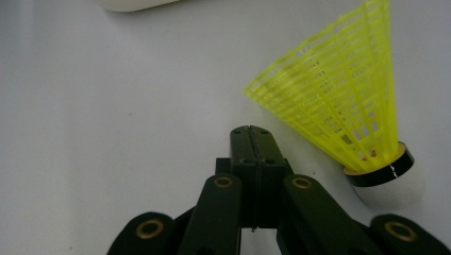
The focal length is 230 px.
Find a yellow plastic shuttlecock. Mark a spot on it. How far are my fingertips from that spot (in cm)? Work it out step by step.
Where the fingertips would meet: pixel (243, 145), depth ≈ 11.2 cm
Yellow plastic shuttlecock: pixel (350, 114), depth ≈ 8.8 cm
Ahead = object depth - fingertip depth = 8.8 - 11.2 = -2.4 cm
Right of the fingertips ≈ 3.9 cm
Down from the fingertips ≈ -1.4 cm
Distance = sqrt(ahead^2 + right^2 + down^2) = sqrt((-2.4)^2 + 3.9^2 + (-1.4)^2) = 4.8 cm
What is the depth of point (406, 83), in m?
0.128
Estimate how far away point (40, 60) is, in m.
0.147
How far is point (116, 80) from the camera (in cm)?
13.9
